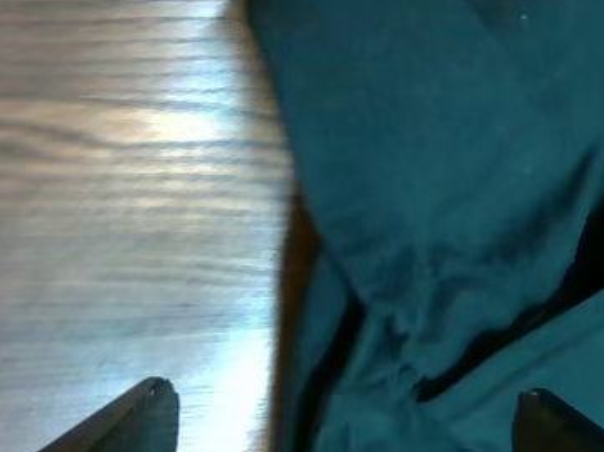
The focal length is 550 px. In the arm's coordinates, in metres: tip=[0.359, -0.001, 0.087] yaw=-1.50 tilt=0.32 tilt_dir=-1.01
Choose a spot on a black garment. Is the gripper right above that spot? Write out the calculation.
Black garment: pixel (574, 136)
Going straight down, the gripper lands at: (264, 226)
Gap right in the picture: about 0.118 m
Gap up in the picture: about 0.028 m
Picture right, in the arm's axes = (cos(yaw), sin(yaw)) = (cos(-1.50), sin(-1.50)) = (0.071, -0.997)
Picture up, in the arm's axes = (-sin(yaw), cos(yaw)) = (0.997, 0.071)
Move = gap right * picture right + gap up * picture up = 0.118 * (0.071, -0.997) + 0.028 * (0.997, 0.071) = (0.036, -0.116) m
Goal = tip + move = (0.359, -0.001) + (0.036, -0.116) = (0.395, -0.117) m
Distance to move = sqrt(0.036^2 + (-0.116)^2) = 0.121 m
Lined up (within 0.02 m)? 0.121 >= 0.02, so no
